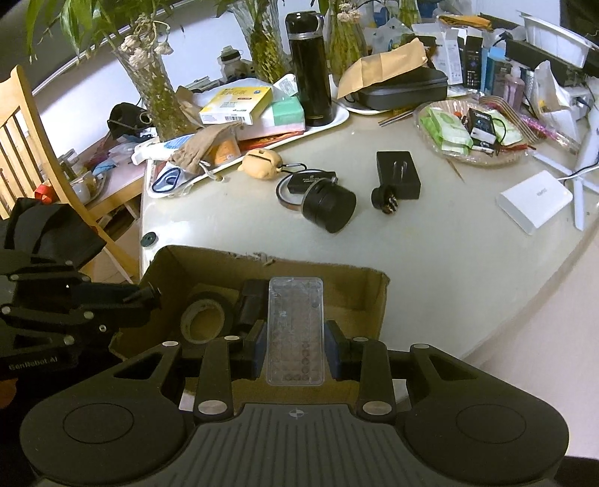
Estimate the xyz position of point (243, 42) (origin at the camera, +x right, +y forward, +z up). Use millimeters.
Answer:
(-203, 812, 824)

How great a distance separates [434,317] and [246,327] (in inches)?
7.58

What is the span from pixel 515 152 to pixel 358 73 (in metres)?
0.335

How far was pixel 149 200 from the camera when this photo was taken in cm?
48.6

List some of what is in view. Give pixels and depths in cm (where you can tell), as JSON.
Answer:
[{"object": "black charger", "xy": [399, 180], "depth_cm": 35.0}, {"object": "tape roll", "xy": [204, 318], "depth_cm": 29.9}, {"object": "desk", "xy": [431, 270], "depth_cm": 29.6}, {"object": "clear plastic case", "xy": [295, 330]}, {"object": "black cylinder", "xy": [330, 210], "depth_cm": 32.2}, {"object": "open cardboard box", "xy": [374, 300]}]

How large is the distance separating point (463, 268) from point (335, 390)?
20.2cm

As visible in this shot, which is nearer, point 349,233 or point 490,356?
point 490,356

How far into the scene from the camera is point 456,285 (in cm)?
27.9

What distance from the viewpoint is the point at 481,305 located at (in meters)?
0.258

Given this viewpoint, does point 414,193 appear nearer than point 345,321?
No

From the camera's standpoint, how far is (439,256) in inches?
11.98

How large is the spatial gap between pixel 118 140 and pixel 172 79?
1.131 feet

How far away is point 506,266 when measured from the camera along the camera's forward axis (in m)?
0.275

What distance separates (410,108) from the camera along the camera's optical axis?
0.500 meters

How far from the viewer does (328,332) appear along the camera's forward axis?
111 millimetres

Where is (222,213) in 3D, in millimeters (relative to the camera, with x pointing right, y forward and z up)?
(-115, 418, 71)

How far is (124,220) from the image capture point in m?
0.841

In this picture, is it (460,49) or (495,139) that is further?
(460,49)
